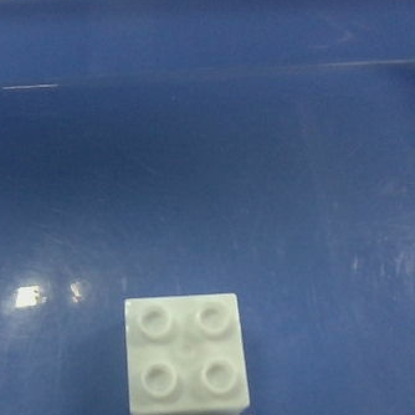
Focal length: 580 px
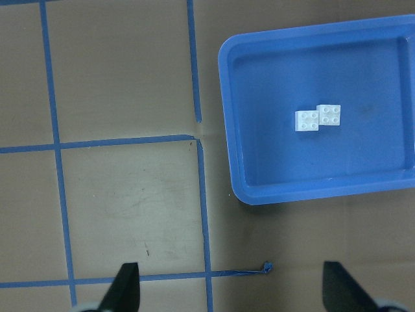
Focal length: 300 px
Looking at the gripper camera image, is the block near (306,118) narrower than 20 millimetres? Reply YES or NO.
NO
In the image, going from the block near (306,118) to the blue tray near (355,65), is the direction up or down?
up
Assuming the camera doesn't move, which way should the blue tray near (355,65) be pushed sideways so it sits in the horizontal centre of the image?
left
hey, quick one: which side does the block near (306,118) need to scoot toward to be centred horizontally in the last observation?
left
